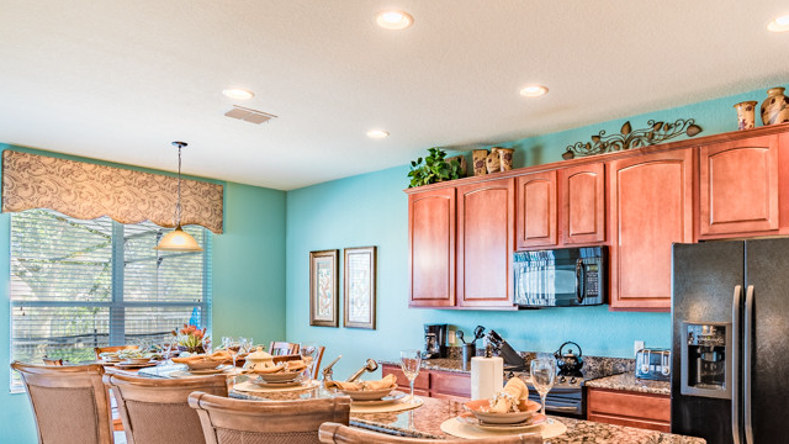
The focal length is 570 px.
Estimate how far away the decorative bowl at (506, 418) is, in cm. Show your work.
Edges: (464, 406), (539, 409)
Real span: about 18.6 cm
Span in pixels = sqrt((539 - 464)^2 + (409 - 406)^2) = 75 px
Depth = focal length * real span / span in pixels = 570 * 18.6 / 75 = 141.4 cm
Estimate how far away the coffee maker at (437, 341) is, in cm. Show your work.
Edges: (435, 323), (435, 358)
Real span: about 29.9 cm
Span in pixels = 358 - 323 = 35 px
Depth = focal length * real span / span in pixels = 570 * 29.9 / 35 = 486.9 cm
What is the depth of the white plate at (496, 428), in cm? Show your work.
Edges: (458, 421), (547, 421)
Real span: about 22.6 cm
Span in pixels = 547 - 458 = 89 px
Depth = focal length * real span / span in pixels = 570 * 22.6 / 89 = 144.7 cm
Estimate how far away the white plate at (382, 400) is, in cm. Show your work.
Edges: (354, 404), (406, 393)
Real span: about 17.6 cm
Span in pixels = sqrt((406 - 354)^2 + (404 - 393)^2) = 53 px
Depth = focal length * real span / span in pixels = 570 * 17.6 / 53 = 189.3 cm
